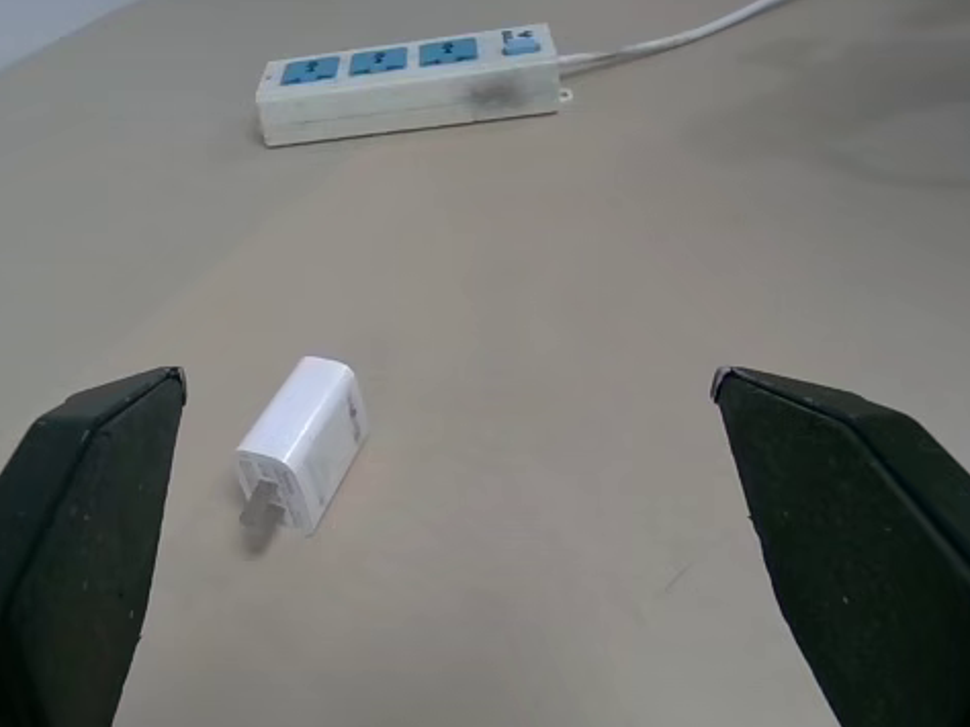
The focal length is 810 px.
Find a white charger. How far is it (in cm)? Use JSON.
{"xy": [295, 455], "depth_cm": 23.8}
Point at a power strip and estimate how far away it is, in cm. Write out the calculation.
Pixel: (500, 74)
Endpoints: (259, 104), (557, 66)
Apparent span = √((557 - 259)² + (104 - 66)²) = 300 px
Physical span ≈ 16.4 cm
Distance = focal length · physical span / apparent span = 810 · 16.4 / 300 = 44.3 cm
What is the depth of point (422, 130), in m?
0.454
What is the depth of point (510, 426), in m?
0.278
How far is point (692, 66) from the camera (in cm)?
45.7
